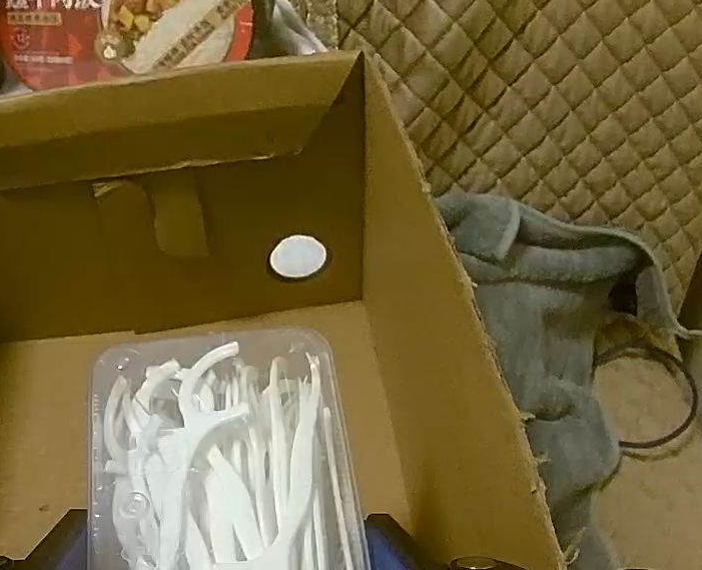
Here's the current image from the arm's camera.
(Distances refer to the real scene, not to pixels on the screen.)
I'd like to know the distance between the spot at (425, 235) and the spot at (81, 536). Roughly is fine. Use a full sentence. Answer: The segment joining the spot at (425, 235) and the spot at (81, 536) has a length of 13 cm.
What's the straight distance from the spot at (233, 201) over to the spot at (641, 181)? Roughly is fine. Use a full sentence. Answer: The vector from the spot at (233, 201) to the spot at (641, 181) has a length of 48 cm.
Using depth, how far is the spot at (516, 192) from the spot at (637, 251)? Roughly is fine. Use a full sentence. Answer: A straight line from the spot at (516, 192) to the spot at (637, 251) would be 13 cm long.
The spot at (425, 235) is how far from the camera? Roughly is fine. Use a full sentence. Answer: By my estimate, the spot at (425, 235) is 21 cm from the camera.
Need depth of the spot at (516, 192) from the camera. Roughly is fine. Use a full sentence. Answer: The spot at (516, 192) appears at a camera distance of 65 cm.
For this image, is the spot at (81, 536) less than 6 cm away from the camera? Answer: No
